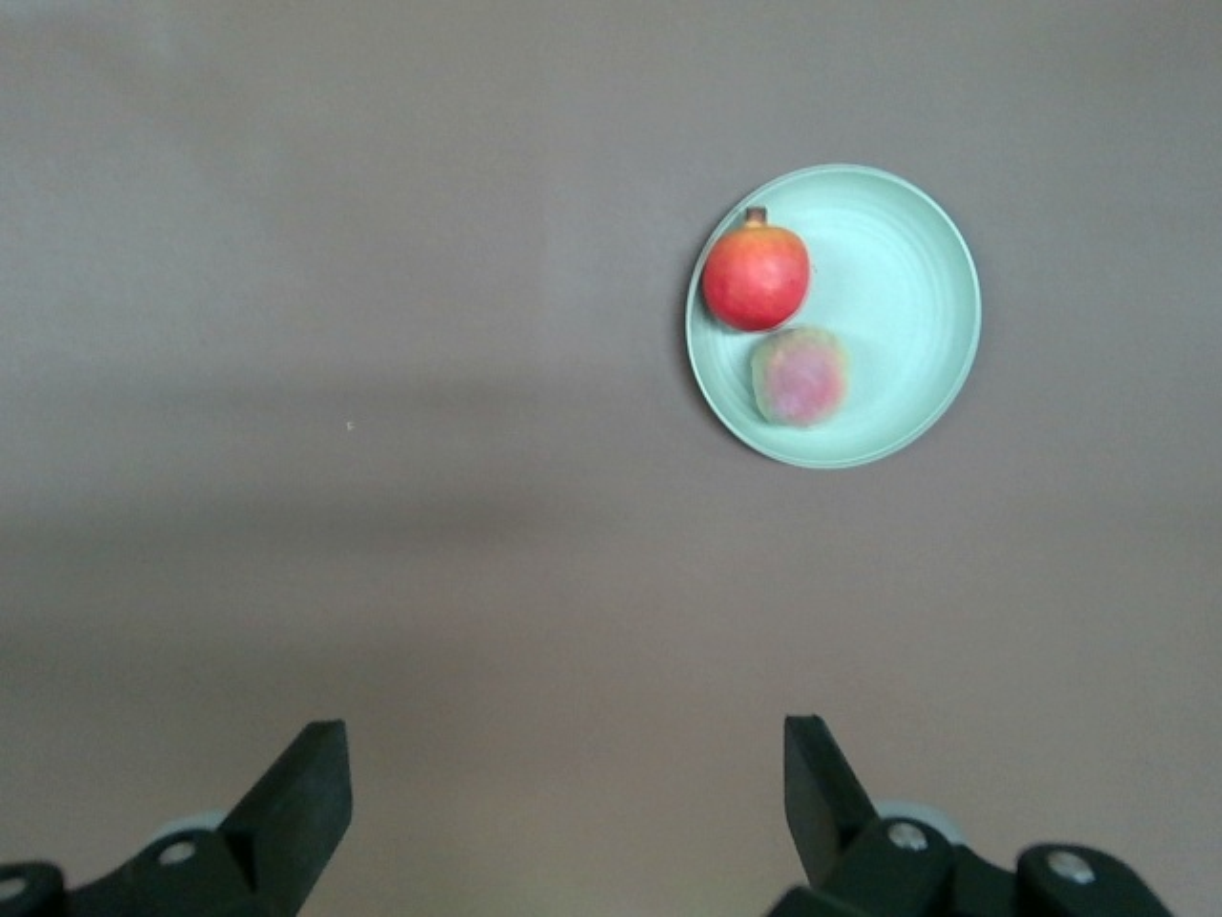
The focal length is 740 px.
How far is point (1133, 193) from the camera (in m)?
0.57
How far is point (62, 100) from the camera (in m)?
0.55
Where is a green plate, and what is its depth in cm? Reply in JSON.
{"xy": [905, 287], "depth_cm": 57.8}
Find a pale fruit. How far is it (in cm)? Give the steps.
Position in the image: (800, 377)
Edges: (799, 329), (799, 426)
Size in the image = 426 - 329 = 97 px
Real size ~ 7.3 cm
Depth = focal length * real size / size in the image = 740 * 7.3 / 97 = 55.7 cm
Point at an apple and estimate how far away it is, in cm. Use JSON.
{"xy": [755, 276], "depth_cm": 53.0}
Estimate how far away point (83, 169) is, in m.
0.56
